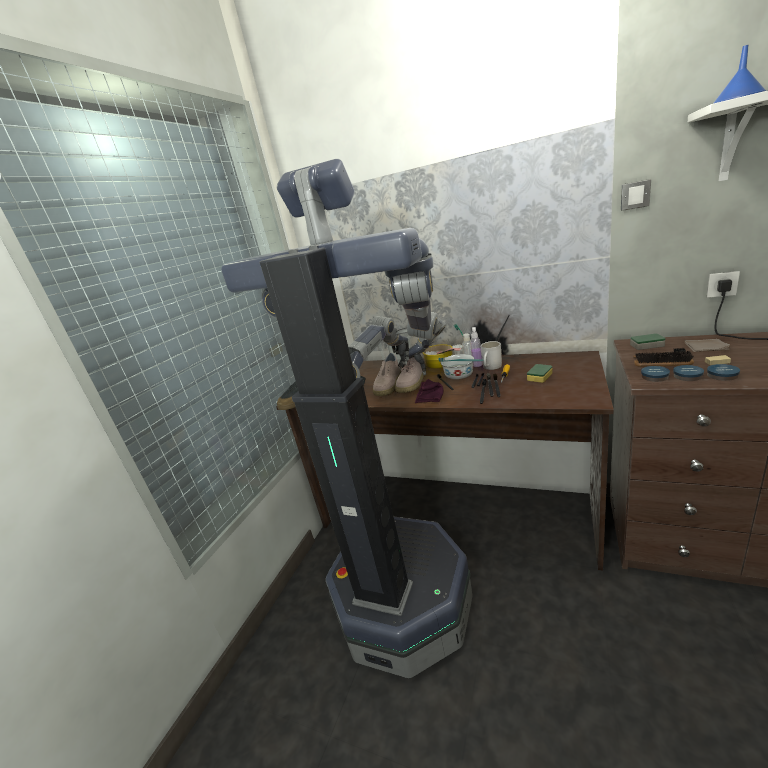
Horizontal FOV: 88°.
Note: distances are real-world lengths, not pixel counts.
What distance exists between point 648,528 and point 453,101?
1696mm

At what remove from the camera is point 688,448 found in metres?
1.243

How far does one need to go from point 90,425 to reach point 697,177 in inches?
78.48

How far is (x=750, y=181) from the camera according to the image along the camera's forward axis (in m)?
1.258

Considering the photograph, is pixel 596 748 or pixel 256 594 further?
pixel 256 594

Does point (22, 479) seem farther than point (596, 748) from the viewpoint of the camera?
No

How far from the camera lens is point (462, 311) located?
69.87 inches

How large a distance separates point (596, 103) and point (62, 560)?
206.5cm

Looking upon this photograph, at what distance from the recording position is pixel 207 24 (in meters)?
1.440

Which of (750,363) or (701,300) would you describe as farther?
(701,300)

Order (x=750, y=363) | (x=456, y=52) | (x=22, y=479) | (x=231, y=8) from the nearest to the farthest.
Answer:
(x=22, y=479), (x=750, y=363), (x=456, y=52), (x=231, y=8)

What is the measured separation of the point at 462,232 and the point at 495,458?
112.3 centimetres

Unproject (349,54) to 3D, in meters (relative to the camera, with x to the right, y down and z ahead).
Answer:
(-0.131, -1.249, 1.500)

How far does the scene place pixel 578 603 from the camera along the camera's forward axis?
1457 millimetres

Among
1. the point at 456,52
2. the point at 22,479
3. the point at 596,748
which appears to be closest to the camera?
the point at 22,479

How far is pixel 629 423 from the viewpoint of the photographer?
1335mm

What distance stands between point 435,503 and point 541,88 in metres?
1.812

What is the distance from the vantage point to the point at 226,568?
1.482 meters

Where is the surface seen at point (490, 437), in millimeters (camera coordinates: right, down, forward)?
(524, 263, 1948)

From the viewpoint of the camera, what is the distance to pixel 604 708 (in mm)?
1160

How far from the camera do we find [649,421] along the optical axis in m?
1.249

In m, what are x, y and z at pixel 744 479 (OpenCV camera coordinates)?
(1.114, 0.295, 1.223)

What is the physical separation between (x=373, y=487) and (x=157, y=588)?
0.762 metres
